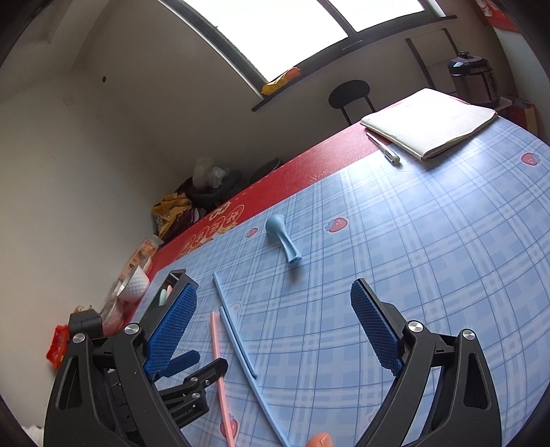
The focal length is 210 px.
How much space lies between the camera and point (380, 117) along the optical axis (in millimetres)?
350

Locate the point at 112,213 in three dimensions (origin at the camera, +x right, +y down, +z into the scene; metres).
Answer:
(-0.903, -0.087, 0.960)

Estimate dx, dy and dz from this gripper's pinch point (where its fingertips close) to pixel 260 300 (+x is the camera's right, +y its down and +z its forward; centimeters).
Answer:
(-1.4, 4.8, 11.1)

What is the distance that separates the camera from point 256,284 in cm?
26.7

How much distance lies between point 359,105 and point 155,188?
1.354m

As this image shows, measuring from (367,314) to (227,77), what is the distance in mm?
1337

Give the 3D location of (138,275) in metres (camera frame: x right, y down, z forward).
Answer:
(-0.452, 0.158, 0.608)

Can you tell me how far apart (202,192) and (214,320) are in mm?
1059

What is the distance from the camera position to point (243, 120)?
3.792 ft

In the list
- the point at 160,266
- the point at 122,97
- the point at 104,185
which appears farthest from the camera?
the point at 122,97

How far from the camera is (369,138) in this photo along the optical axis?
350 mm

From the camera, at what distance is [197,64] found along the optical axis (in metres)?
0.950

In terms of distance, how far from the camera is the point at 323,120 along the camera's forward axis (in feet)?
3.511

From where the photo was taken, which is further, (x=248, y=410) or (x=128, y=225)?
(x=128, y=225)

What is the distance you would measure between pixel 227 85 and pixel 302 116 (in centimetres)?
48.8

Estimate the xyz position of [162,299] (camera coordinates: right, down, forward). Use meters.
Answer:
(-0.213, 0.137, 0.360)

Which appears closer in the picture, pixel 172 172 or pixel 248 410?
pixel 248 410

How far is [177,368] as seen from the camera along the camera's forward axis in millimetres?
188

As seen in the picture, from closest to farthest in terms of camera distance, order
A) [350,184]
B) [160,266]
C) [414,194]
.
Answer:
[414,194] → [350,184] → [160,266]

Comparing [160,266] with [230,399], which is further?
[160,266]

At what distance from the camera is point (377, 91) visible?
88.8cm

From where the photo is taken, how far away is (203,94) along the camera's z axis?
42.42 inches

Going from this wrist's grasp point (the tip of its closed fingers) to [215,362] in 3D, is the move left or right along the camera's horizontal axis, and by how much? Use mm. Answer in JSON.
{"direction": "left", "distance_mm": 58}

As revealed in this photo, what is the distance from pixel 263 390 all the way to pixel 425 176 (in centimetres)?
27.7

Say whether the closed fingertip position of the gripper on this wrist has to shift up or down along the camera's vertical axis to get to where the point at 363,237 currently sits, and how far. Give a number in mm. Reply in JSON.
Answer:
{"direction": "up", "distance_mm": 27}

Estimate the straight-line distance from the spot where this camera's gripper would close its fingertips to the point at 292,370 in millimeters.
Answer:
84

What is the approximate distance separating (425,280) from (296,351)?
0.398ft
